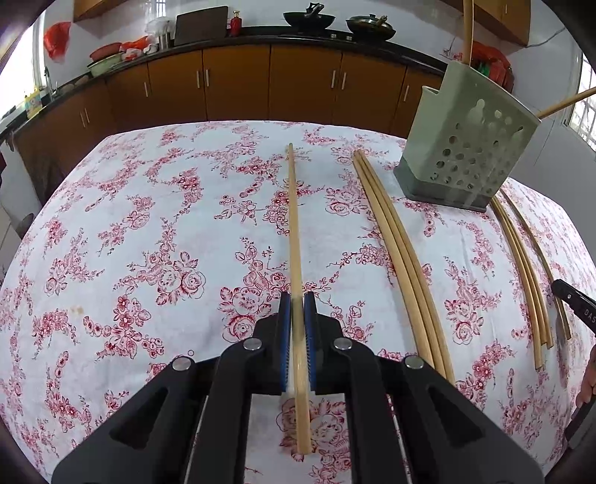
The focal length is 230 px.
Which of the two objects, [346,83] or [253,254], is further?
[346,83]

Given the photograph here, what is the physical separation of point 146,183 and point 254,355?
207 mm

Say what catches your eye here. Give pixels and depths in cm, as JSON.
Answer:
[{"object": "long wooden chopstick", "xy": [294, 231], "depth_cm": 15.7}, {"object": "pale green perforated utensil holder", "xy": [465, 137], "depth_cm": 14.4}, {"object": "floral tablecloth", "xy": [148, 242], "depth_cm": 14.7}]

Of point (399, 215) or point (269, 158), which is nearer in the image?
point (399, 215)

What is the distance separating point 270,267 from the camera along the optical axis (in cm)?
14.5

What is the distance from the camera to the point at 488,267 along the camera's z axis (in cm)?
15.7

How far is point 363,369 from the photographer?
0.203 ft

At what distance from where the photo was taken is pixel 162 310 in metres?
0.117

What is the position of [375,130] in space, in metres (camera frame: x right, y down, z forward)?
(0.484, -0.692, 1.243)

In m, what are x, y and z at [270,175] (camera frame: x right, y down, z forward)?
(-0.025, -0.061, 0.205)

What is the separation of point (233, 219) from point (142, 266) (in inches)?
3.03

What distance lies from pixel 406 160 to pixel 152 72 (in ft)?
4.873

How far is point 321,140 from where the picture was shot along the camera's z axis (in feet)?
0.843

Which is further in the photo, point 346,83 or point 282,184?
point 346,83

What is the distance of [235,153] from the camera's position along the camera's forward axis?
0.223 meters

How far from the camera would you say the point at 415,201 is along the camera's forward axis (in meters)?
0.206

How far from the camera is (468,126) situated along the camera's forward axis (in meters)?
0.135

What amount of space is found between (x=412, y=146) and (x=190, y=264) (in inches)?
8.67
